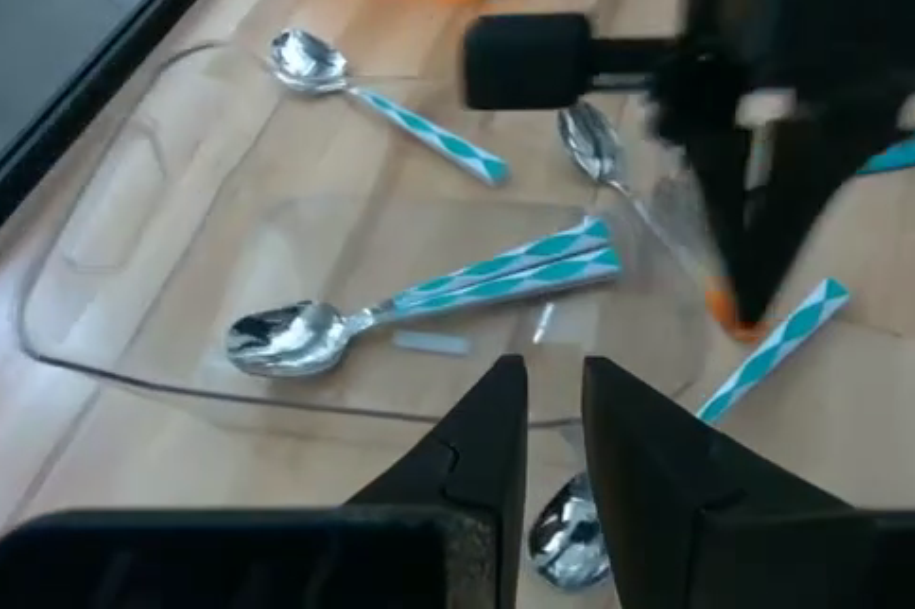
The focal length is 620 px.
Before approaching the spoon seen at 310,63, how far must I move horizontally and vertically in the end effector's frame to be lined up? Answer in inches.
left 5.5 / up 1.9
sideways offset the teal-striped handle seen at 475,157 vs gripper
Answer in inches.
left 1.0
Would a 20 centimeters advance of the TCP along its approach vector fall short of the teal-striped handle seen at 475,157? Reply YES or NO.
YES
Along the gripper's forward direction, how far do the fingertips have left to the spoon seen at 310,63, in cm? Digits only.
34.3
